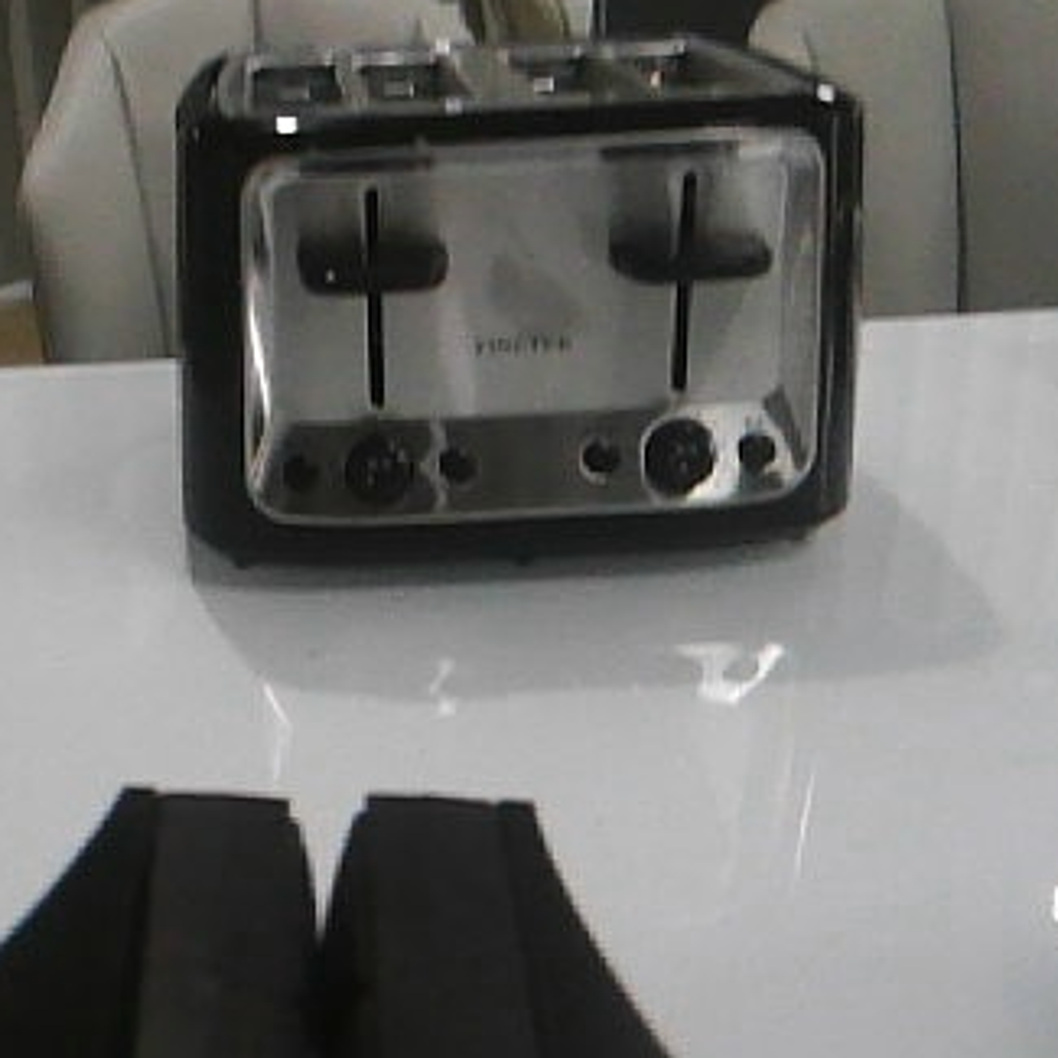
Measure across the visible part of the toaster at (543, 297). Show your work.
True size ≈ 25.3 cm
Endpoints: (181, 307), (855, 289)
Apparent size = √((855 - 181)² + (307 - 289)²) = 674 px
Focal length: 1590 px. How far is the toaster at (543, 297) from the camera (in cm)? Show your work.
Depth = focal length × true size / apparent size = 1590 × 25.3 / 674 = 59.7 cm
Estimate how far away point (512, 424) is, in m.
0.61
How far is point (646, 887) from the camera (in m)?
0.44
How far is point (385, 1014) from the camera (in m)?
0.09
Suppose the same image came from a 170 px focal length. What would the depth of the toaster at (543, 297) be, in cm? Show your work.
Depth = focal length × true size / apparent size = 170 × 25.3 / 674 = 6.4 cm
